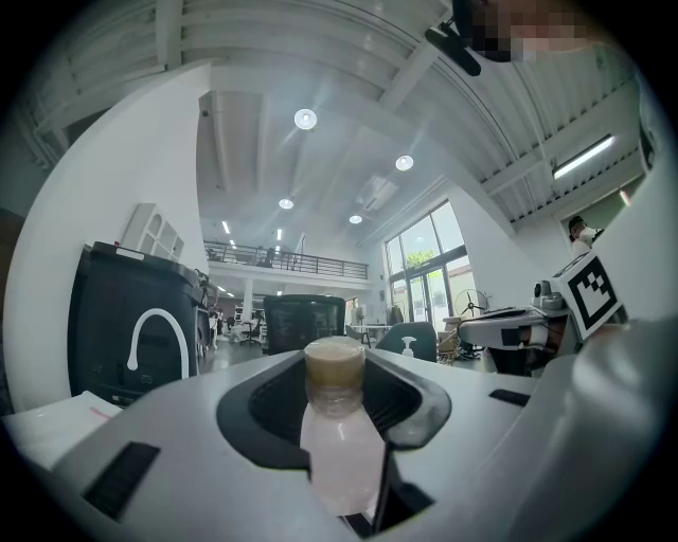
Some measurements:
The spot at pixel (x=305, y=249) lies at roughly 7.01 metres from the camera.
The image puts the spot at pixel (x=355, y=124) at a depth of 3.48 metres.
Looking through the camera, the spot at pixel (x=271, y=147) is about 4.10 metres away.
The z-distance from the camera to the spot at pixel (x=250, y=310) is 4.94 metres.
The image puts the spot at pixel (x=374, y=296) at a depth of 6.75 metres.
